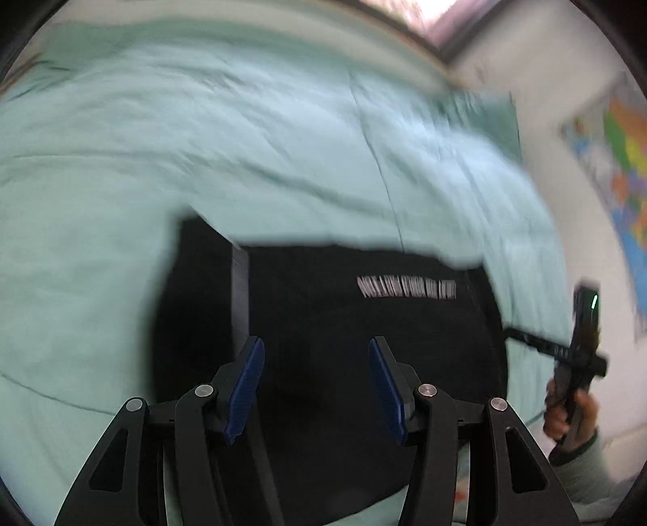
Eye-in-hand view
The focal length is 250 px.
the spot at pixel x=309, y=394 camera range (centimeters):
20.1
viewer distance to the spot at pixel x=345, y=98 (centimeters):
56.6
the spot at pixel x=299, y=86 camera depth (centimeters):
49.7
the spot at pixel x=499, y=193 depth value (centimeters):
62.3
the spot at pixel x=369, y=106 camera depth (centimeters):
60.2
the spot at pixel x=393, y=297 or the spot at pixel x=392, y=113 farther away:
spot at pixel x=392, y=113
